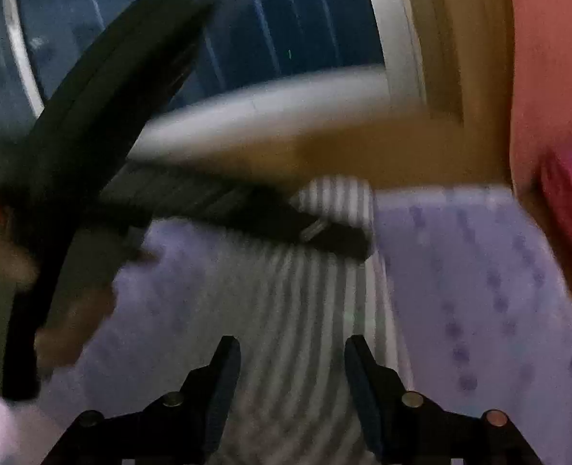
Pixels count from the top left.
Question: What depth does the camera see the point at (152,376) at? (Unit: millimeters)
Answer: Roughly 198mm from the viewpoint.

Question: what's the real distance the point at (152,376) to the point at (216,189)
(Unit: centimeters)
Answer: 18.0cm or so.

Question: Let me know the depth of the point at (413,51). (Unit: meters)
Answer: Looks like 0.327m.

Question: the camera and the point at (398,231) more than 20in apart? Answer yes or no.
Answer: no

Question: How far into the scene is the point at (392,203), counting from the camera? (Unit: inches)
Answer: Maybe 13.0in.

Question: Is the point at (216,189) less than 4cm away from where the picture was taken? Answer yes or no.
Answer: no

